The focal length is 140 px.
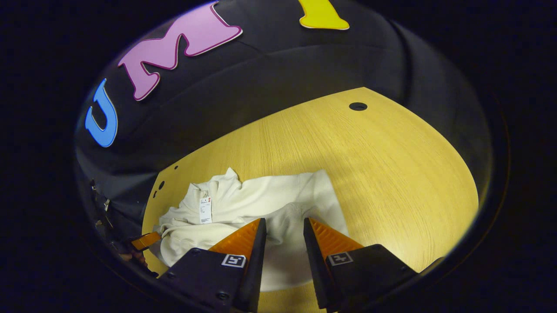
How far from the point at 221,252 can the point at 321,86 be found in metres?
0.522

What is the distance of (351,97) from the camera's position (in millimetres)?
376

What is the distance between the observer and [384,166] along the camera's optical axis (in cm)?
19.1

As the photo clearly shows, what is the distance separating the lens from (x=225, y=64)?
0.856ft

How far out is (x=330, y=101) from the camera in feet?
1.301

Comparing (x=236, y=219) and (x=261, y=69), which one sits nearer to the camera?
(x=236, y=219)

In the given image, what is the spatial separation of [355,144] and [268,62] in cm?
33.0

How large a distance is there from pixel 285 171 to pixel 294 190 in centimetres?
6.3

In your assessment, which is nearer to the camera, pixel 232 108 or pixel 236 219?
pixel 236 219

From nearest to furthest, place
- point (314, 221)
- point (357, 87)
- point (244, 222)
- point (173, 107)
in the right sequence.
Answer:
1. point (314, 221)
2. point (244, 222)
3. point (173, 107)
4. point (357, 87)

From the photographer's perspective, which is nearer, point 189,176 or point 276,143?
point 276,143

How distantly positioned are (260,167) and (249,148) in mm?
93

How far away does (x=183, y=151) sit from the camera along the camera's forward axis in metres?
0.491

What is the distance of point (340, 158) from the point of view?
24.4 centimetres

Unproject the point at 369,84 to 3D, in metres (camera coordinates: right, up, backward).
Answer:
(0.373, 0.353, -0.401)

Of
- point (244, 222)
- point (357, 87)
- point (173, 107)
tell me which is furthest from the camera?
point (357, 87)

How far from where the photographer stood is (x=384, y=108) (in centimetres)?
28.5

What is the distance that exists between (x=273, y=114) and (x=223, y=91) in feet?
0.637

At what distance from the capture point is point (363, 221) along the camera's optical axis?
15.1 centimetres

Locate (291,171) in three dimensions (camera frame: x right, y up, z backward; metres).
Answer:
(0.025, -0.024, -0.270)

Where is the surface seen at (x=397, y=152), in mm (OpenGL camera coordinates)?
(227, 17, -193)

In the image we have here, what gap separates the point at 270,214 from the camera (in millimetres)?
206

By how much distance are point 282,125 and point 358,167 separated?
0.831ft
